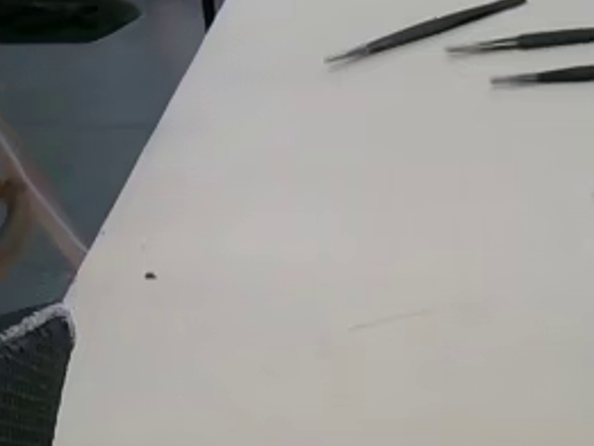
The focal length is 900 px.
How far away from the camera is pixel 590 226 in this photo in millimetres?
340

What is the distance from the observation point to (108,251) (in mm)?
378

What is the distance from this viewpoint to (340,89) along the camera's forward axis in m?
0.453

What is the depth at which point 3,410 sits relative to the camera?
80 millimetres

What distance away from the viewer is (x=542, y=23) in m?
0.481

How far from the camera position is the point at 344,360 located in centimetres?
30.1

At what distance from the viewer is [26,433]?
8.6 centimetres

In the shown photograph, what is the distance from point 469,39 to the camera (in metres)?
0.478

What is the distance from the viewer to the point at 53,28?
42.1 centimetres

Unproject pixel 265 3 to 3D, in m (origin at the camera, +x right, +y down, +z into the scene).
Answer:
(-0.020, -0.135, 0.554)
